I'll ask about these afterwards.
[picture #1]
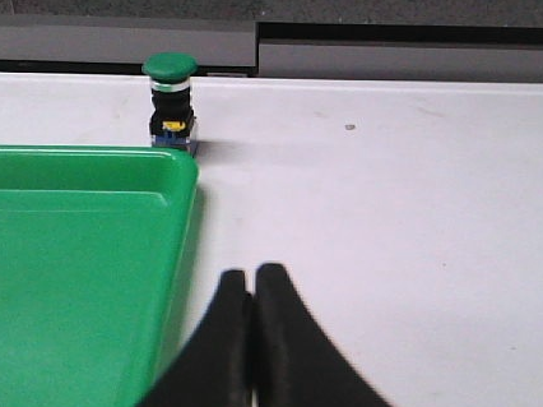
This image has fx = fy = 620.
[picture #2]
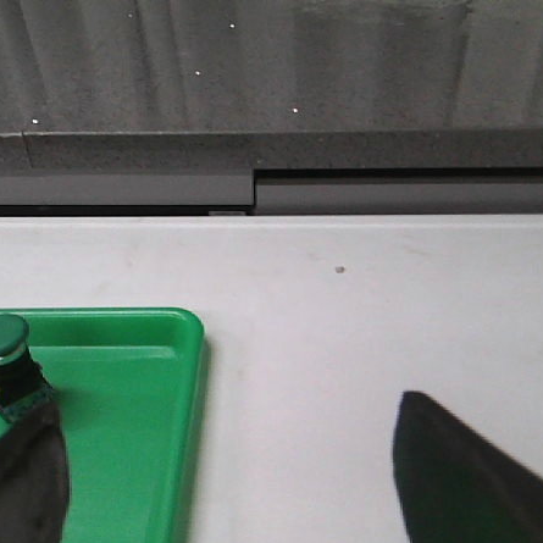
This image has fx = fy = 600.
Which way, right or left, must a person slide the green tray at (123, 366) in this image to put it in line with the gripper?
Right
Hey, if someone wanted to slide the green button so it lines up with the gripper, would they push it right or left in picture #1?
Right
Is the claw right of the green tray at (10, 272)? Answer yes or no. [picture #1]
Yes
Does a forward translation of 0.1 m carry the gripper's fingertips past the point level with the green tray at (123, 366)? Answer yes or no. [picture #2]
No
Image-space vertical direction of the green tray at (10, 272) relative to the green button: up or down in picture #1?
Down
